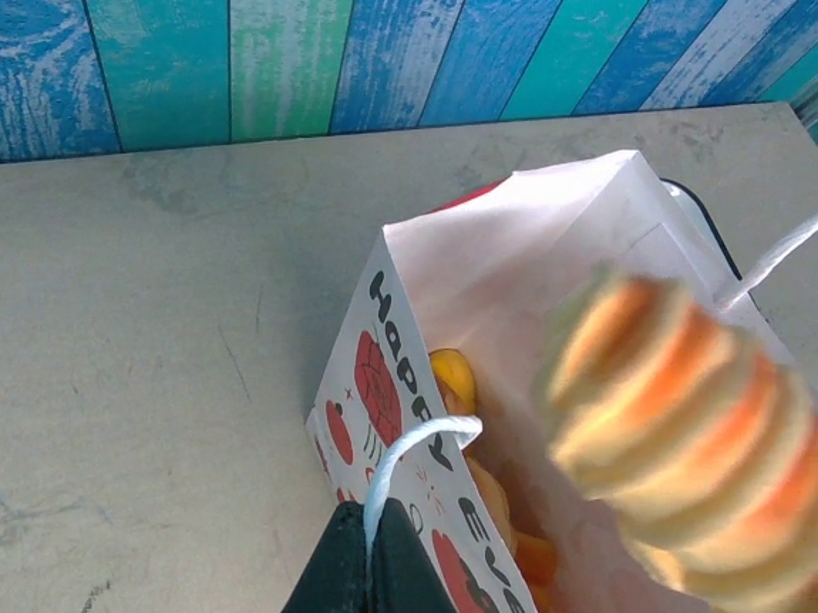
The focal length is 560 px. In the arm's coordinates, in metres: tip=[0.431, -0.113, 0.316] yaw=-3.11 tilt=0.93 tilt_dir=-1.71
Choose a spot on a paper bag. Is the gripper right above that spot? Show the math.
Paper bag: pixel (468, 278)
Spot straight below the gripper: (269, 580)
Gap right in the image ~ 0.072 m
Gap up in the image ~ 0.123 m
Image right, in the arm's axes = (cos(yaw), sin(yaw)) = (cos(-3.11), sin(-3.11)) = (-1.000, -0.032)
Image up, in the arm's axes = (-sin(yaw), cos(yaw)) = (0.032, -1.000)
Move = gap right * image right + gap up * image up = 0.072 * (-1.000, -0.032) + 0.123 * (0.032, -1.000) = (-0.068, -0.125) m
Goal = tip + move = (0.431, -0.113) + (-0.068, -0.125) = (0.363, -0.238) m
Distance to move = sqrt((-0.068)**2 + (-0.125)**2) = 0.142 m
Lined up (within 0.02 m)? 0.142 >= 0.02, so no
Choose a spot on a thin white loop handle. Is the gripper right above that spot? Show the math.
Thin white loop handle: pixel (787, 246)
Spot straight below the gripper: (269, 580)
Gap right in the image ~ 0.137 m
Gap up in the image ~ 0.087 m
Image right, in the arm's axes = (cos(yaw), sin(yaw)) = (cos(-3.11), sin(-3.11)) = (-1.000, -0.032)
Image up, in the arm's axes = (-sin(yaw), cos(yaw)) = (0.032, -1.000)
Move = gap right * image right + gap up * image up = 0.137 * (-1.000, -0.032) + 0.087 * (0.032, -1.000) = (-0.134, -0.091) m
Goal = tip + move = (0.431, -0.113) + (-0.134, -0.091) = (0.297, -0.204) m
Distance to move = sqrt((-0.134)**2 + (-0.091)**2) = 0.162 m
Lined up (within 0.02 m)? 0.162 >= 0.02, so no
